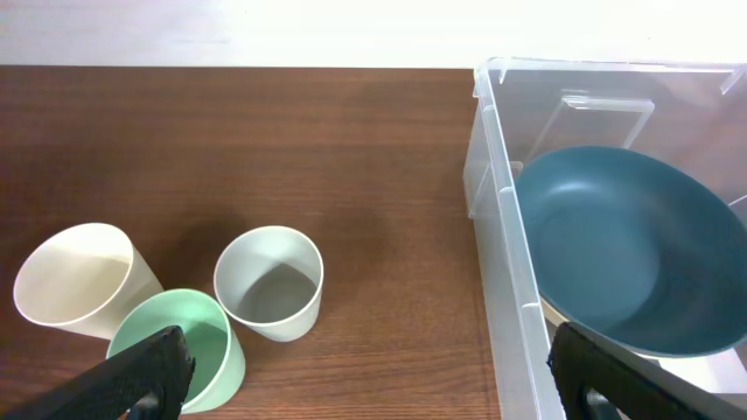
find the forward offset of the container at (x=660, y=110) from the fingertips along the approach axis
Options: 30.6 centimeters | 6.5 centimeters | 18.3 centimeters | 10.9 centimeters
30.6 centimeters
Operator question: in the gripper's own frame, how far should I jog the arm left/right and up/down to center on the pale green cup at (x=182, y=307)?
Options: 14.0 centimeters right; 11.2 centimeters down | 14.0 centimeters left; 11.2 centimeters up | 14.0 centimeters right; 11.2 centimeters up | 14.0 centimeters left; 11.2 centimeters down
14.0 centimeters left; 11.2 centimeters down
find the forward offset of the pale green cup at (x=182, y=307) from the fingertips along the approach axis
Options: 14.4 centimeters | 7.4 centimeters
14.4 centimeters
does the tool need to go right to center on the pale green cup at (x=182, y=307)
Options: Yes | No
No
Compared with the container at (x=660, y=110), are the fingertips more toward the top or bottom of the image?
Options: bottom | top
bottom
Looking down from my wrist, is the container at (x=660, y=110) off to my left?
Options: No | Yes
No
